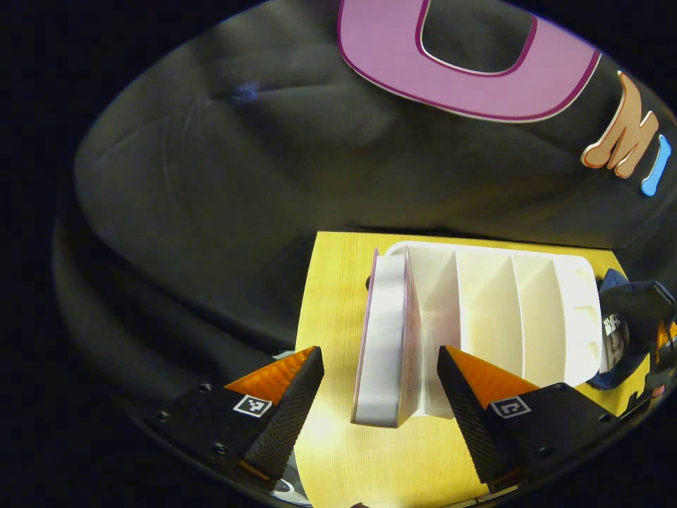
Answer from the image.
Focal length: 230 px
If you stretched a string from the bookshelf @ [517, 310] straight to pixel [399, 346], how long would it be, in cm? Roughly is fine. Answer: They're about 19 cm apart.
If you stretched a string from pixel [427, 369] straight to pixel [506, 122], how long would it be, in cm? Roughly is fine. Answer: They're about 44 cm apart.
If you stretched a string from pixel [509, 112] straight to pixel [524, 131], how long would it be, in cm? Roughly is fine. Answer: They're about 5 cm apart.
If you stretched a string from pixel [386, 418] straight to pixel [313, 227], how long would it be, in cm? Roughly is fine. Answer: They're about 41 cm apart.
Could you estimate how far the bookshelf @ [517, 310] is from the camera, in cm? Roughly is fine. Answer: About 20 cm.
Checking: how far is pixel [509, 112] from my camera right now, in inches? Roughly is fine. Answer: It's 6 in away.
